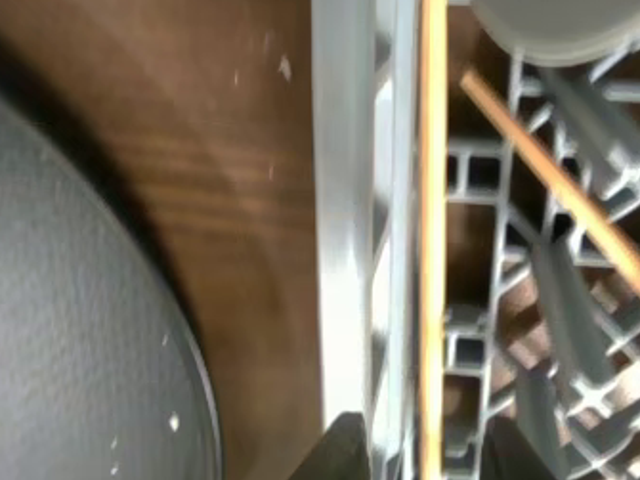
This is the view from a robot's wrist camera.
Of pixel 77,230 and pixel 182,43, the one farther from the camera is pixel 77,230.
Of pixel 297,92 and pixel 260,299, nearest the camera position is pixel 297,92.
Relative to the camera, pixel 2,184 sits at a depth of 25.3 centimeters.
From the lens, pixel 174,27 is about 21.7 centimeters away.
Looking through the camera, pixel 109,303 is about 26.4 centimeters away.
Pixel 174,27 and pixel 109,303 are 11.3 centimeters apart.
